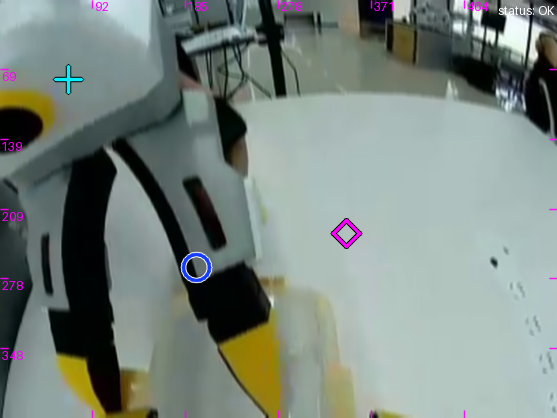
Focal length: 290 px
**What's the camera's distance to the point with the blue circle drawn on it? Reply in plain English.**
Relative to the camera, the point with the blue circle drawn on it sits at a depth of 9.3 centimetres.

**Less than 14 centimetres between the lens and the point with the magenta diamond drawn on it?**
no

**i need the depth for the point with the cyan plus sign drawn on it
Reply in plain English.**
In this image, the depth of the point with the cyan plus sign drawn on it is roughly 6.3 centimetres.

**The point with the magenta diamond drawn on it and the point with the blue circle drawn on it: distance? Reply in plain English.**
Taking depth into account, the point with the magenta diamond drawn on it and the point with the blue circle drawn on it are 22.6 centimetres apart.

